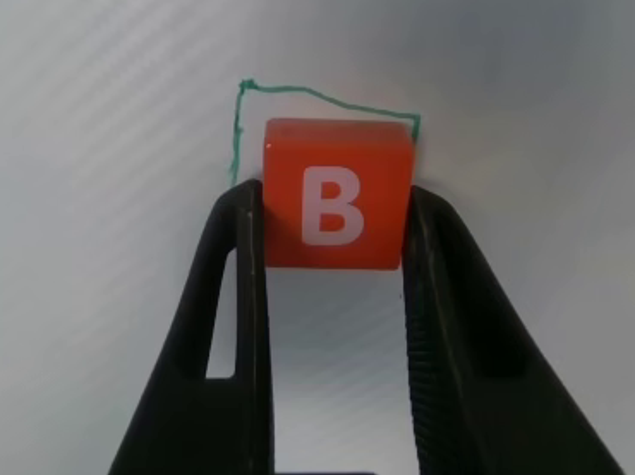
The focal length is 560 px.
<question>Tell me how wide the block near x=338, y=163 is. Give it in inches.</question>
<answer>It's about 1.2 in across.</answer>
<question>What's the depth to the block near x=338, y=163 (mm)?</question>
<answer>Approximately 111 mm.</answer>
